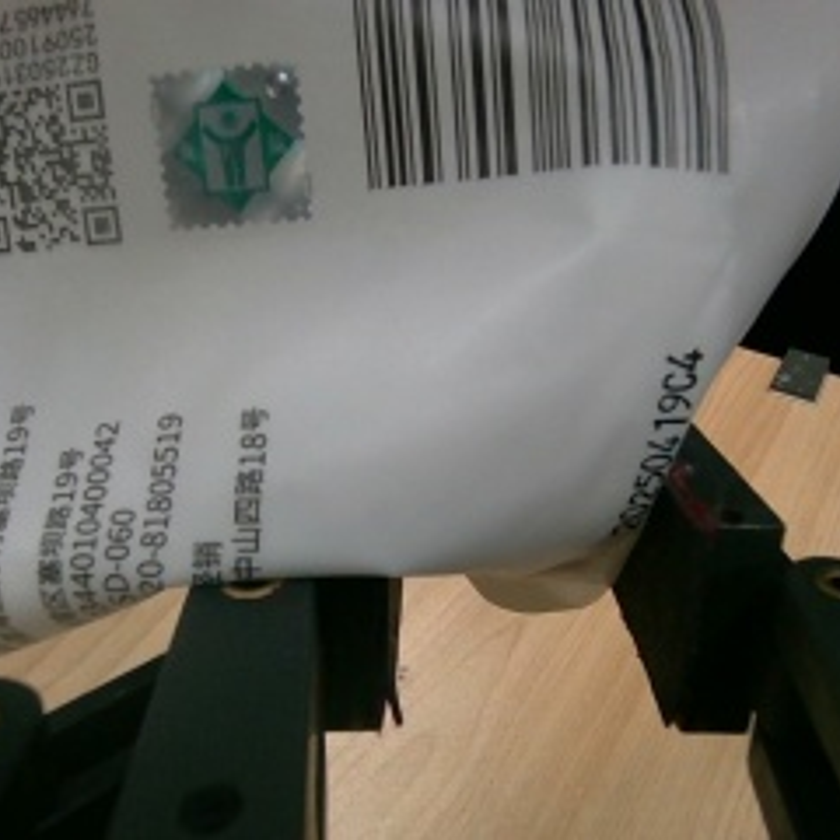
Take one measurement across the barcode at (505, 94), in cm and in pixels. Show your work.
Actual span ≈ 3.1 cm
Opposite edges: (362, 94), (726, 94)
Apparent span = 726 − 362 = 364 px
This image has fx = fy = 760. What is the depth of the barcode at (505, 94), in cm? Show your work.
Distance = focal length × actual span ÷ apparent span = 760 × 3.1 ÷ 364 = 6.5 cm
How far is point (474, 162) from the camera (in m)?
0.065
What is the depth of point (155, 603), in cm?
24.7
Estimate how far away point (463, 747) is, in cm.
20.6
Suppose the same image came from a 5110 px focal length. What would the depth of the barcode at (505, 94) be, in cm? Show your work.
Distance = focal length × actual span ÷ apparent span = 5110 × 3.1 ÷ 364 = 43.5 cm
